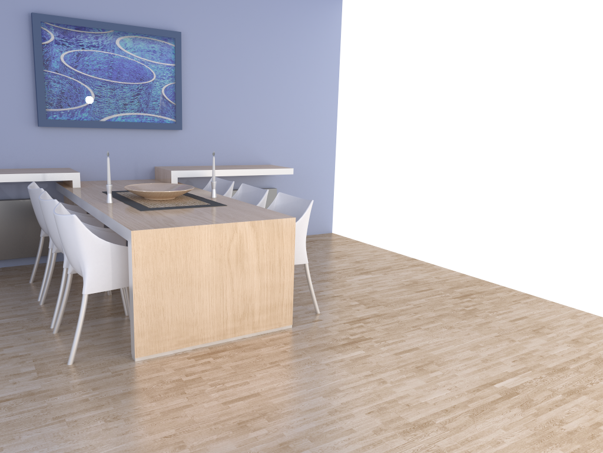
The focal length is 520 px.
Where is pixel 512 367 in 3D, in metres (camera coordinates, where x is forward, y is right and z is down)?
(2.90, 1.17, 0.78)

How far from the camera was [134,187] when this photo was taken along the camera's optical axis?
12.7 feet

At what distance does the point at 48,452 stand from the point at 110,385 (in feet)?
1.75

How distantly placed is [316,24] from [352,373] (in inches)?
167

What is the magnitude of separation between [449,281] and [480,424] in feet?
7.50

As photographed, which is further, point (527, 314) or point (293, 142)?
point (293, 142)

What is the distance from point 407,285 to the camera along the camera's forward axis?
4.33 meters

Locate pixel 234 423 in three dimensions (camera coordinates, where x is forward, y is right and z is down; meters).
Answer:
(2.26, -0.29, 0.85)

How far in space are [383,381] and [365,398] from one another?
0.21 meters

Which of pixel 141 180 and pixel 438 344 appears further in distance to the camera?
pixel 141 180

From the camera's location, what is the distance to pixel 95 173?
4.75 meters

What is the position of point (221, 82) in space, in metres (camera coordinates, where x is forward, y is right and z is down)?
(5.26, -0.80, -1.45)

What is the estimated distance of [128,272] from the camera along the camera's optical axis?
9.39 ft

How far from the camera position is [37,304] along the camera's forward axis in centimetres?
362

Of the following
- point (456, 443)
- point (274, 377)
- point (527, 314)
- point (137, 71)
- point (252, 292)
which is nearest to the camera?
point (456, 443)

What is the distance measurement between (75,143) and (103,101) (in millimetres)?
450

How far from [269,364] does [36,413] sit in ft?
3.69

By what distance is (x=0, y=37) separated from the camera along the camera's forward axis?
417 cm

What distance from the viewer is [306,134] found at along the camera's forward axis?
234 inches

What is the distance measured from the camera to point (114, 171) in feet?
15.9

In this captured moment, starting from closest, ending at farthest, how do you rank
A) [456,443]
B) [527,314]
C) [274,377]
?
[456,443] < [274,377] < [527,314]

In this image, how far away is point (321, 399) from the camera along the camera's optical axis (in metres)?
2.48

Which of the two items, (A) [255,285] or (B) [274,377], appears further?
(A) [255,285]
